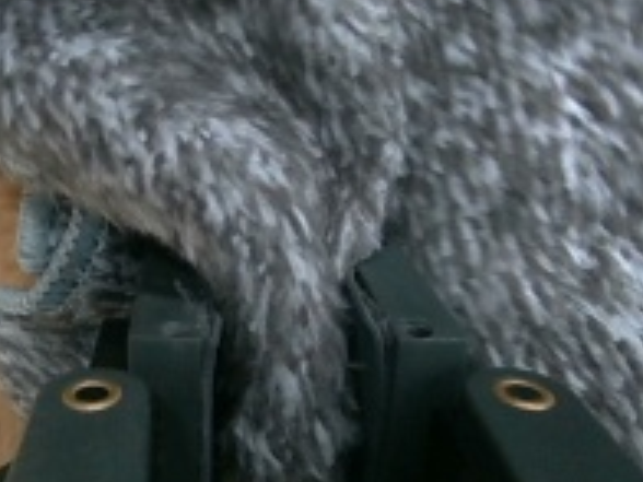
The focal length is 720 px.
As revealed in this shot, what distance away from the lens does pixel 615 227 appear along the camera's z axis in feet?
0.404

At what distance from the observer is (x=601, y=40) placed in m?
0.119

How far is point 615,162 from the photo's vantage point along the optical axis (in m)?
0.122

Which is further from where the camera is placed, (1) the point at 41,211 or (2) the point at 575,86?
(2) the point at 575,86

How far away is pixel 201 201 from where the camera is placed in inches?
3.08

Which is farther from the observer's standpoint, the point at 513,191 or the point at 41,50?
the point at 513,191

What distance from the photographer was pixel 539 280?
11.7cm

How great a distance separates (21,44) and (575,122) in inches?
3.33

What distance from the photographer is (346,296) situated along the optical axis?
90 mm

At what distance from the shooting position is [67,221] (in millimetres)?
91

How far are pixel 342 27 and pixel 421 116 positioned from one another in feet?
0.077

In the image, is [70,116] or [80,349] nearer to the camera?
[70,116]

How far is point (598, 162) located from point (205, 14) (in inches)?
2.70

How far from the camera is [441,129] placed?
11.1cm

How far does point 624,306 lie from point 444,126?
0.042m

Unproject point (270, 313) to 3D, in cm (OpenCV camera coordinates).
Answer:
(-0.6, 0.8, 8.2)

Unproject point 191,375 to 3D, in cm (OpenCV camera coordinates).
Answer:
(-1.4, 1.4, 7.5)
